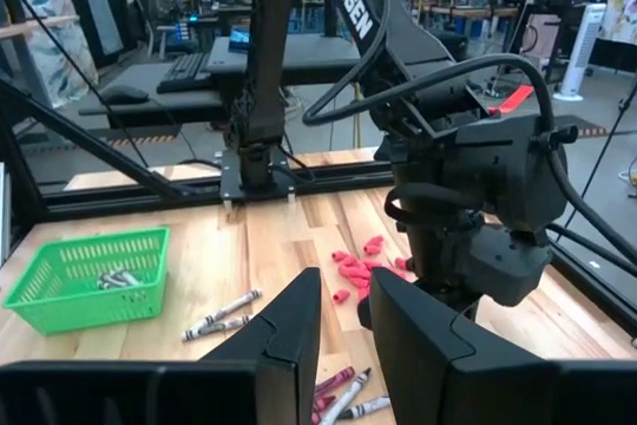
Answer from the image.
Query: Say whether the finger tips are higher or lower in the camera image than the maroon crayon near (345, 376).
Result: Higher
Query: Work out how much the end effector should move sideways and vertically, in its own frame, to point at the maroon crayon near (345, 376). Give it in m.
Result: 0.020 m right, then 0.212 m down
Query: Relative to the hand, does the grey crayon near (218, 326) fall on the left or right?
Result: Left
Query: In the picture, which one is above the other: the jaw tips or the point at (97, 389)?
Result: The jaw tips
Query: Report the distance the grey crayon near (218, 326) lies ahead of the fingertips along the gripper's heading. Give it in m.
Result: 0.246 m
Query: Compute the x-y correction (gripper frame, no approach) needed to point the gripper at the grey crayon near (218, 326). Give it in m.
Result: 0.111 m left, then 0.201 m down
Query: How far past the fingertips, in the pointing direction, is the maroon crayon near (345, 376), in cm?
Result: 18.6 cm
